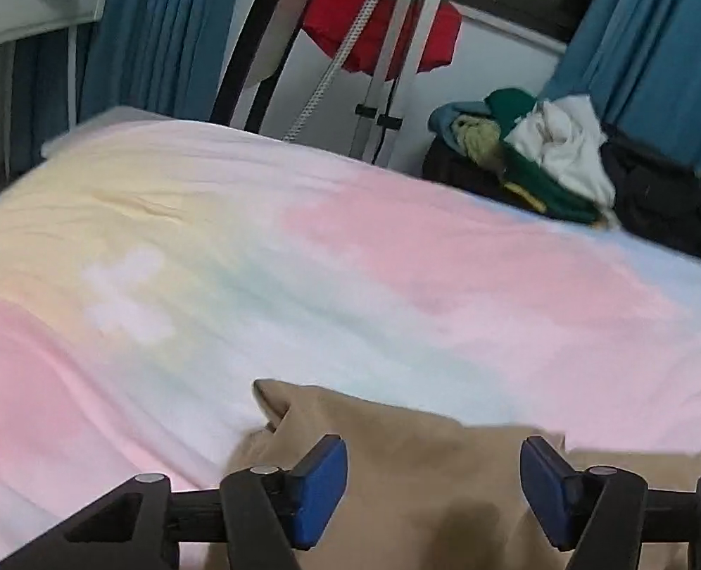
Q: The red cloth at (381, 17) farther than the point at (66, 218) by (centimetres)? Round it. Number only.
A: 87
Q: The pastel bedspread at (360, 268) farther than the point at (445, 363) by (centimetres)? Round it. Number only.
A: 7
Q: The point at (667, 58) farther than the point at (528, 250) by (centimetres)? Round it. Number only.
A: 87
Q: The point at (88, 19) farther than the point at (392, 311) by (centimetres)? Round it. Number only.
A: 113
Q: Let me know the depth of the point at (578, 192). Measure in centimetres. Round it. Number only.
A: 117
